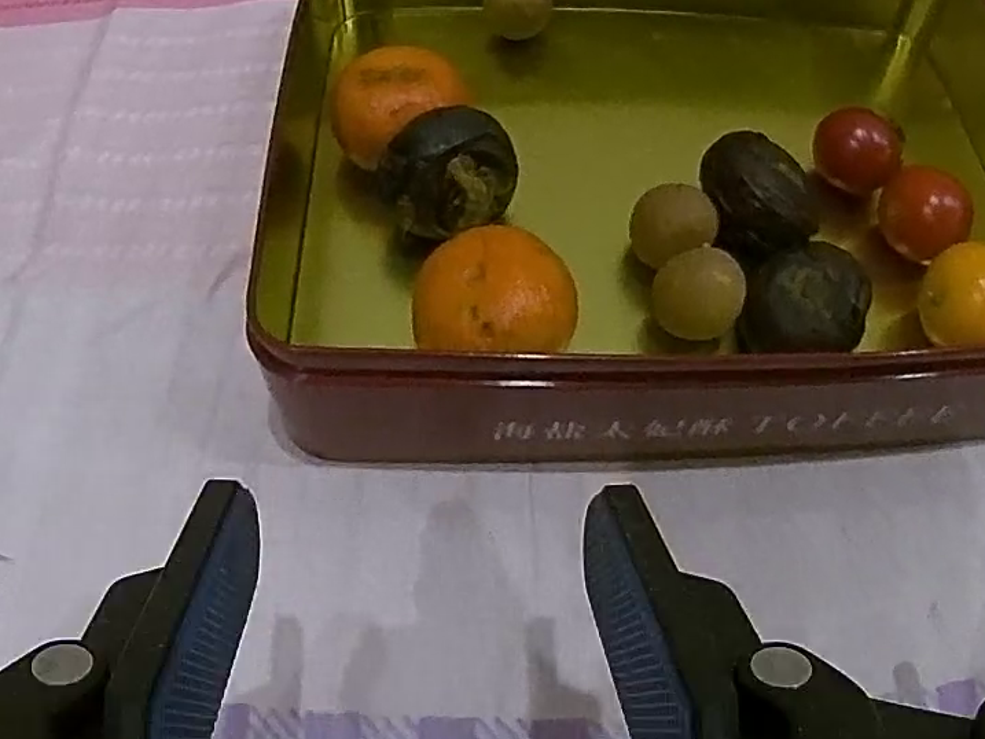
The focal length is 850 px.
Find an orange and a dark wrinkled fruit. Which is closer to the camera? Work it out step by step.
Orange: at (492, 290), depth ≈ 19.5 cm
Dark wrinkled fruit: at (447, 173), depth ≈ 22.2 cm
Comparison: 19.5 < 22.2
Closer to the camera: orange
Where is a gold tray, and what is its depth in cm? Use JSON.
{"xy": [698, 24], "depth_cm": 29.9}
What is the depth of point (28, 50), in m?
0.312
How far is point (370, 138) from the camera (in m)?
0.238
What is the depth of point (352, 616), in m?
0.186
